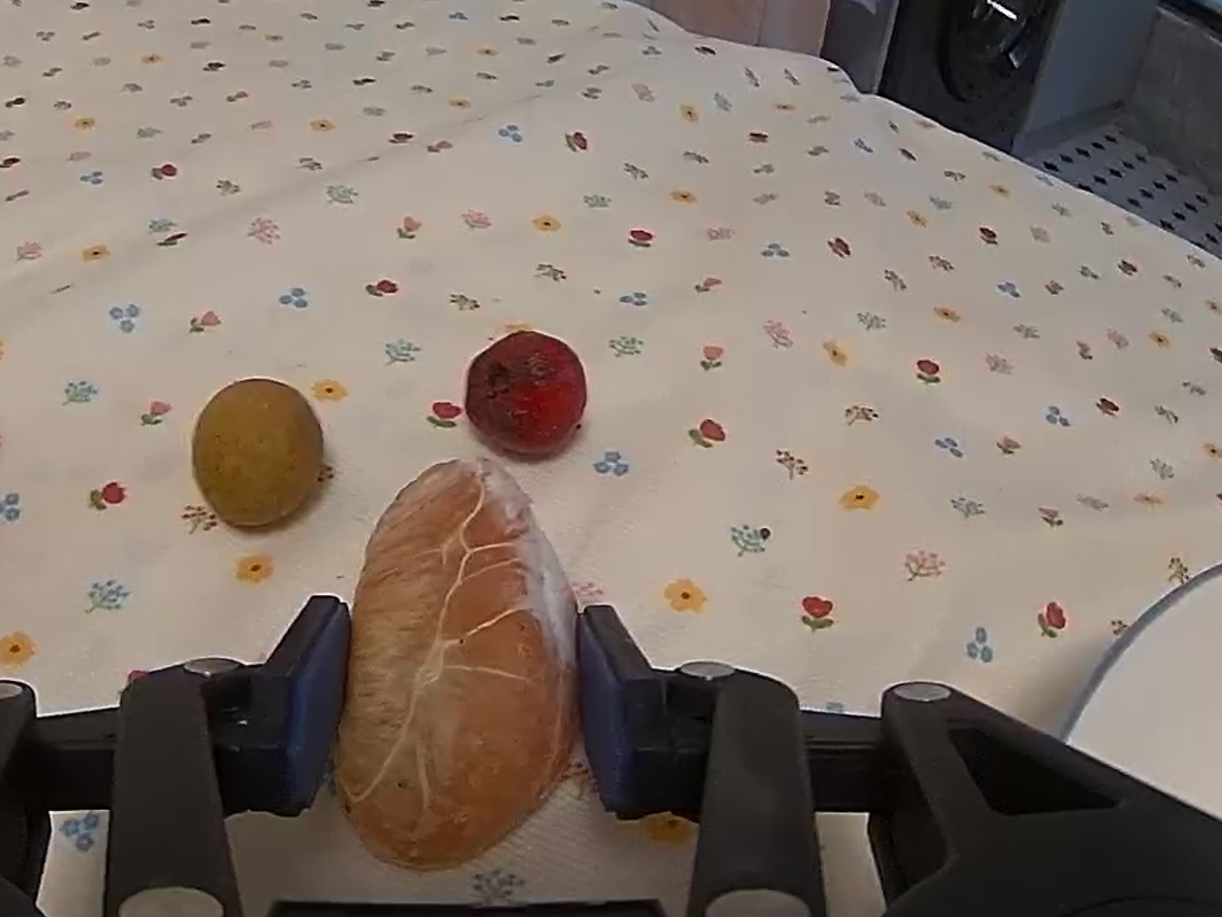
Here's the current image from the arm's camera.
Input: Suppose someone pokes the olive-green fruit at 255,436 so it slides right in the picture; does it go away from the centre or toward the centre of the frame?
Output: Toward the centre.
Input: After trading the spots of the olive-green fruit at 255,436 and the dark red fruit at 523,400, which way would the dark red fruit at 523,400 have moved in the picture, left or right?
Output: Left.
